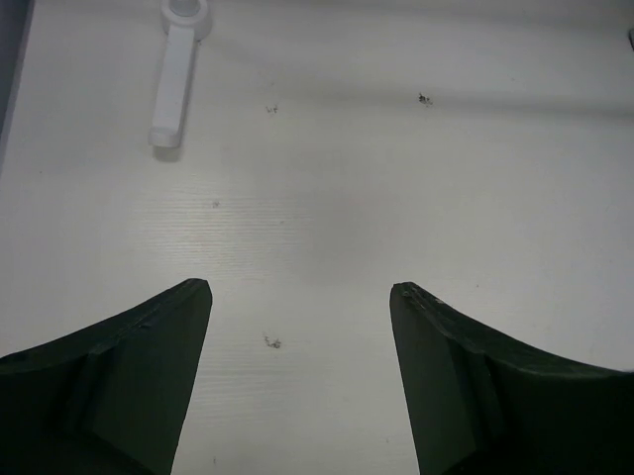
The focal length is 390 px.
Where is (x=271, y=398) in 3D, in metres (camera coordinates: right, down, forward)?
(-0.040, 0.151, 0.377)

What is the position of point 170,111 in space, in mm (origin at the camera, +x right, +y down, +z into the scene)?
(-157, -146, 425)

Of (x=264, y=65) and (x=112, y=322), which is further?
(x=264, y=65)

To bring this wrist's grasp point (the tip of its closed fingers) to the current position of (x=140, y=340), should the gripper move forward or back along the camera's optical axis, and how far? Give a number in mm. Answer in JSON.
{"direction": "back", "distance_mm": 59}

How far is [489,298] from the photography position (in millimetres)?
433

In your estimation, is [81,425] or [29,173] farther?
[29,173]

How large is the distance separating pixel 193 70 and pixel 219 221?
196mm

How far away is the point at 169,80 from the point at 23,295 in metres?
0.27

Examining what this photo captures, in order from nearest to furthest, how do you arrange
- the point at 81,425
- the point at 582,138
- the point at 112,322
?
the point at 81,425 → the point at 112,322 → the point at 582,138

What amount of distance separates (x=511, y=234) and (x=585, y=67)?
0.30 meters

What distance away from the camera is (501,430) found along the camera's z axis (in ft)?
0.21

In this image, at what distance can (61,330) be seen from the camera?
37.0cm

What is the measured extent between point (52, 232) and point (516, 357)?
17.50 inches

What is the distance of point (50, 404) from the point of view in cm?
6.0

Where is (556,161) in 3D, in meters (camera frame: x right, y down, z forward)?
(0.315, -0.106, 0.497)

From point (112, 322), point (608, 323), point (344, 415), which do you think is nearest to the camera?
point (112, 322)

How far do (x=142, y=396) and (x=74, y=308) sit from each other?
1.134ft

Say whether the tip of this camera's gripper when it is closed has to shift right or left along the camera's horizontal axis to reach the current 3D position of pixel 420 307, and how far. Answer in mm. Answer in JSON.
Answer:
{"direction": "right", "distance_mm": 37}

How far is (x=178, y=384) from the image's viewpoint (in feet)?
0.38

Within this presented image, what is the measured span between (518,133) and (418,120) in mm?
137

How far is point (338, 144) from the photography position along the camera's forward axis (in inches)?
18.23

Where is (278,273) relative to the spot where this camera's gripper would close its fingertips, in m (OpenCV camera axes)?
(-0.031, 0.015, 0.262)

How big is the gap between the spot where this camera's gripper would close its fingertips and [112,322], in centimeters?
6.9

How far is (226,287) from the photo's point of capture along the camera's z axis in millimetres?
401

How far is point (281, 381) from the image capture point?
0.38 meters

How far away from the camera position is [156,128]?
416 millimetres

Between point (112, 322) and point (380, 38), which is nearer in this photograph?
point (112, 322)
